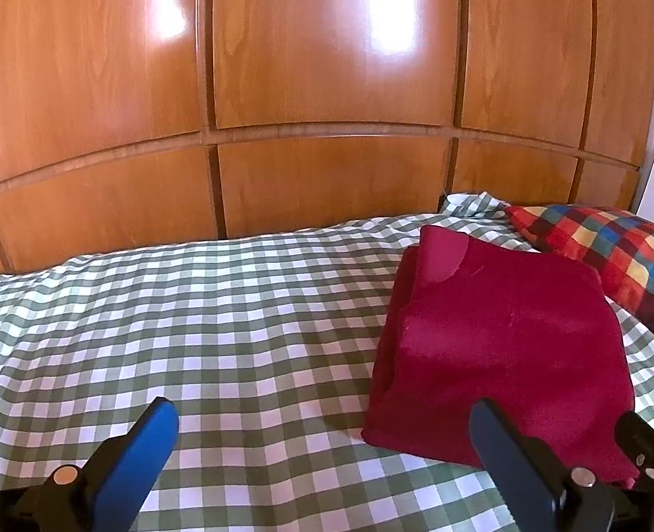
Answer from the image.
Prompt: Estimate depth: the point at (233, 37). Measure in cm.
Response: 39.9 centimetres

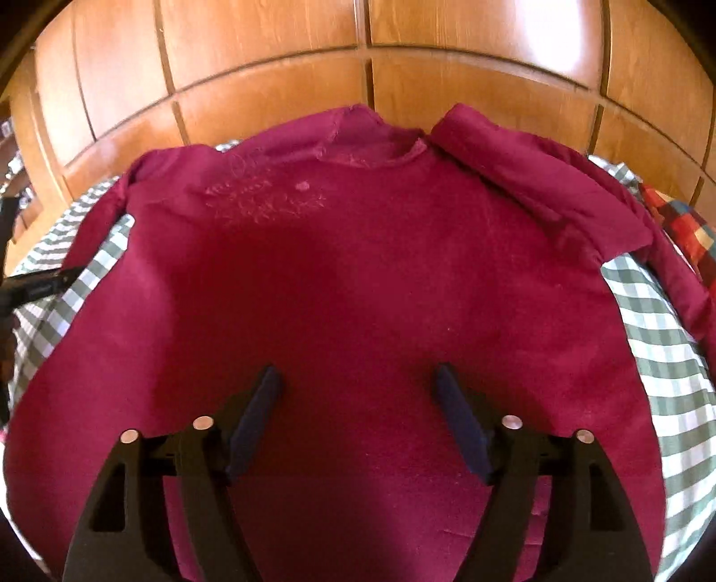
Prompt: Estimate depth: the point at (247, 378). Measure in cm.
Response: 12.1 centimetres

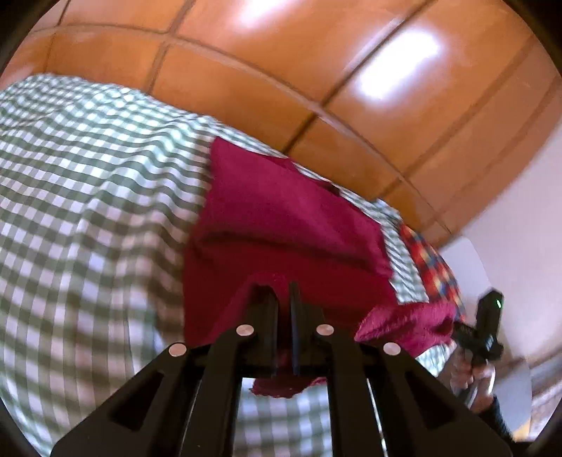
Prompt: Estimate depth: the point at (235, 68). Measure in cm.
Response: 34.9 centimetres

